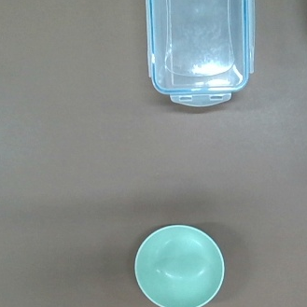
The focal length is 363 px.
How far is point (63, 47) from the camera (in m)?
0.546
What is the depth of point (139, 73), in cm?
54.8
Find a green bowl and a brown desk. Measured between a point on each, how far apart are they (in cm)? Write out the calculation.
Green bowl: pixel (180, 268), depth ≈ 58.8 cm
Brown desk: pixel (19, 165), depth ≈ 57.6 cm
Difference in the image plane ≈ 30.6 cm
Depth difference = 58.8 - 57.6 = 1.2 cm
Distance = √(difference in the image plane² + depth difference²) = √(30.6² + 1.2²) = 30.6 cm
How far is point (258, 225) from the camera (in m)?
0.577
